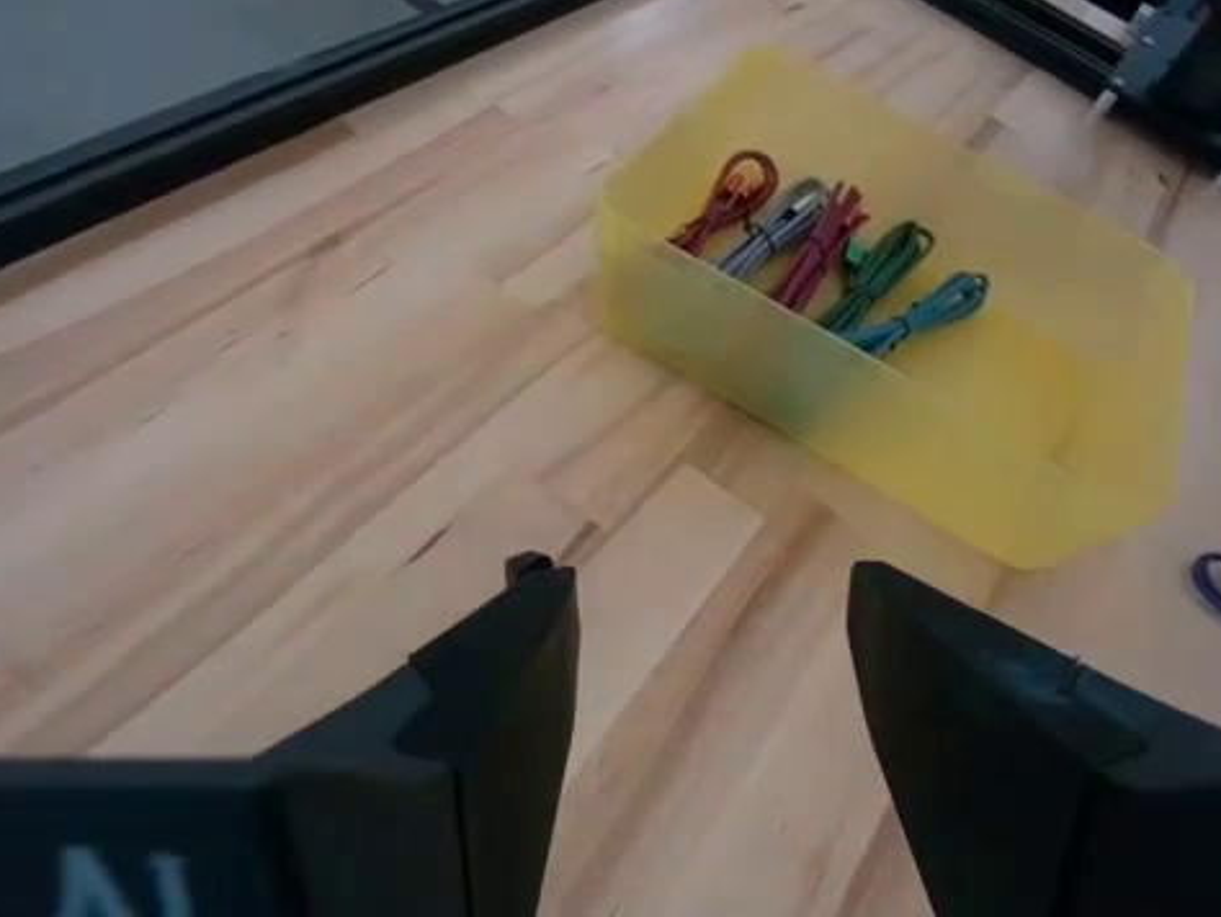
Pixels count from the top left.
<question>How long is the yellow plastic tray in actual size? Tell me briefly.</question>
<answer>Approximately 0.26 metres.</answer>
